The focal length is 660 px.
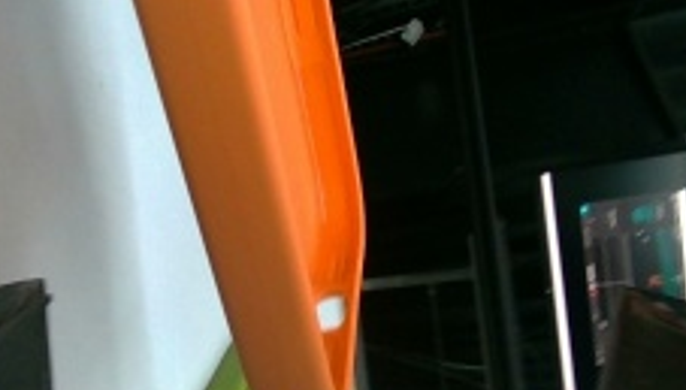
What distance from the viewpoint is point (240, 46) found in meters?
0.088

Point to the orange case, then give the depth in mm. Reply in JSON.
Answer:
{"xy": [255, 128], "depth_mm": 92}

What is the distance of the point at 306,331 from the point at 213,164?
0.099ft

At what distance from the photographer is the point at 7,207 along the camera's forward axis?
0.143 m

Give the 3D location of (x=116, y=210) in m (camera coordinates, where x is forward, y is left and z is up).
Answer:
(0.187, 0.067, -0.004)

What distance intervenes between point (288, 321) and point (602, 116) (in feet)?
4.450

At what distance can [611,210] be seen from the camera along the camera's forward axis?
1225mm

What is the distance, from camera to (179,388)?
207 millimetres

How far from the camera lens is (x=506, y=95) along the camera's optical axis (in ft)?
4.576

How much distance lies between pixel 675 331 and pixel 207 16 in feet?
0.222

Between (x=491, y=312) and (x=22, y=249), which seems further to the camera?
(x=491, y=312)

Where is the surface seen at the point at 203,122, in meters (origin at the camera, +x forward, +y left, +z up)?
(0.092, 0.020, 0.010)

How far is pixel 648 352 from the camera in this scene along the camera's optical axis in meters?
0.081

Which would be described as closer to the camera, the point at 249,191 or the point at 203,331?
the point at 249,191

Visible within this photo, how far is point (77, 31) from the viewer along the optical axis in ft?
0.598

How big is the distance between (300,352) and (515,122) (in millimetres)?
1335

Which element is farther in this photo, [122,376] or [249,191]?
[122,376]

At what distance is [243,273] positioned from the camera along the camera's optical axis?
10.1 centimetres
